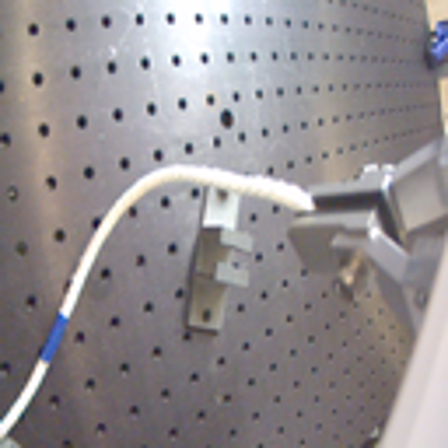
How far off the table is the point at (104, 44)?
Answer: ~0.0cm
